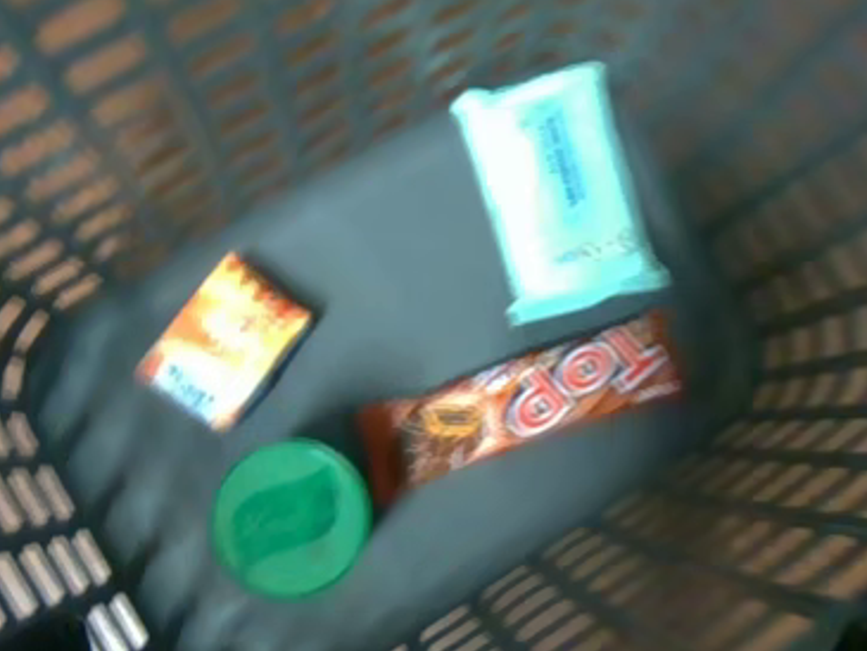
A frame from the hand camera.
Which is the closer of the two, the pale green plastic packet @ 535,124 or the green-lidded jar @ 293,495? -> green-lidded jar
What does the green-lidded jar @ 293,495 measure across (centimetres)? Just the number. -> 6.4
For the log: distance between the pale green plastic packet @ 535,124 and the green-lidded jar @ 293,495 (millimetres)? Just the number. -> 235
